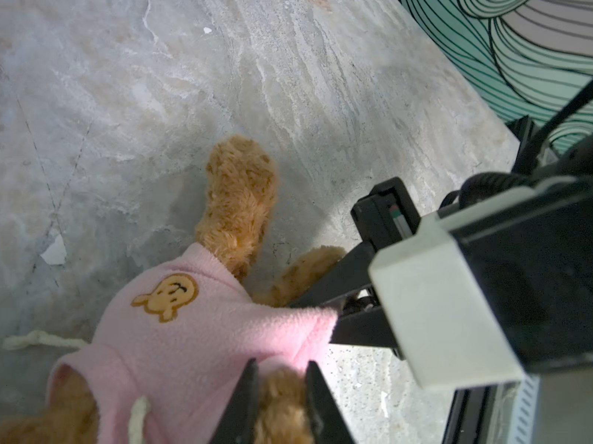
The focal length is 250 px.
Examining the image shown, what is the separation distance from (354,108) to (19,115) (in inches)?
13.11

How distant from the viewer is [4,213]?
6.36 inches

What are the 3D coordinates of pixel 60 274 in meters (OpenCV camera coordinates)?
(-0.172, 0.036, 0.168)

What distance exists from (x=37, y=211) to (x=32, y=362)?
9.8 cm

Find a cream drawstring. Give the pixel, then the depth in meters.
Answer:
(39, 340), 0.155 meters

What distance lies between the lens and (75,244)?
17.5cm

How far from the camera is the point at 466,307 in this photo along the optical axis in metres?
0.06

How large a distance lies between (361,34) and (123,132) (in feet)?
1.13

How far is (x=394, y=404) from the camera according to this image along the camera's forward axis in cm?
26.1

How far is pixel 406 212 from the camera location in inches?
5.31

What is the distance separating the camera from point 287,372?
86 mm

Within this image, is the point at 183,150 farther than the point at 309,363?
Yes

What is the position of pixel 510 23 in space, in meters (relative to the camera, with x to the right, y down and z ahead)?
(0.354, -0.310, 0.456)

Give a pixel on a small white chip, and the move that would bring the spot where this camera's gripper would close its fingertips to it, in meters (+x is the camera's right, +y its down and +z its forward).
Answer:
(54, 252), offset (-0.170, -0.033, 0.076)

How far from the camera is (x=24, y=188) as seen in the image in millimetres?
170

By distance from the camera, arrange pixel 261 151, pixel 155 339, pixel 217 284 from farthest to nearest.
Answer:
pixel 261 151, pixel 217 284, pixel 155 339

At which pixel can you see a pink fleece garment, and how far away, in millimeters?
(181,337), 116 millimeters

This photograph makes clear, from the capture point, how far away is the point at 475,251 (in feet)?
0.18

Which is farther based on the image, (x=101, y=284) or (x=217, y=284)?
(x=101, y=284)
